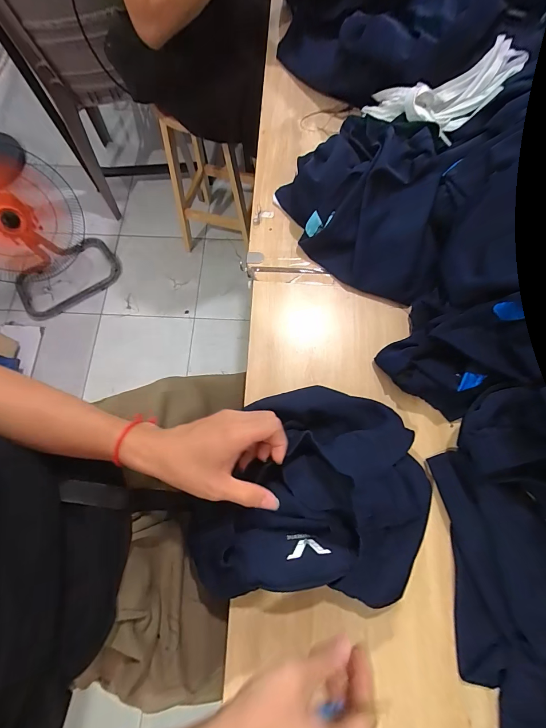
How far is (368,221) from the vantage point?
0.508 meters

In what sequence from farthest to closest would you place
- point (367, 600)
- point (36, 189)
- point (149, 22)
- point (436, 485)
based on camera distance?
point (36, 189) → point (149, 22) → point (436, 485) → point (367, 600)

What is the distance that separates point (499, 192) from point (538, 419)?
30.9cm

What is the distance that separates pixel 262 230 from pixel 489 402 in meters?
0.434

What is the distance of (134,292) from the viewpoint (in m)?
1.489

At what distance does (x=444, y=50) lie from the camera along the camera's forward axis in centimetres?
55.1

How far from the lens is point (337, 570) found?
358mm

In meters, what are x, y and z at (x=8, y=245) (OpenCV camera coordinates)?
(-1.005, -0.450, 1.250)

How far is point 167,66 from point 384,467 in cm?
95.3

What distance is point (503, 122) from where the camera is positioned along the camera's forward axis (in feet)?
1.556

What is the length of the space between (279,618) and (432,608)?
0.186 metres

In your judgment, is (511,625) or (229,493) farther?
(511,625)

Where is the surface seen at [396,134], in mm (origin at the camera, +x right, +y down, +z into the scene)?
(199, -370, 530)

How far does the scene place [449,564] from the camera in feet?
1.346

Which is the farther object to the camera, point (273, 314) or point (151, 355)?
point (151, 355)

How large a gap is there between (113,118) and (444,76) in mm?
2354

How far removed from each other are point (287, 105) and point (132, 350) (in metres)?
1.084

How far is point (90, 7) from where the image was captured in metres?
1.045

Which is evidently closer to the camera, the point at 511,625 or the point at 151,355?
the point at 511,625

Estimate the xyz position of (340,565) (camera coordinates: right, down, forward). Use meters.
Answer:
(0.074, 0.221, 0.360)

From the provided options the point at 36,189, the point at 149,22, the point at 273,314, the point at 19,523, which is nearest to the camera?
the point at 19,523

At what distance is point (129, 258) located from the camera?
5.177 feet

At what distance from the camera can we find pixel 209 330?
4.674 ft
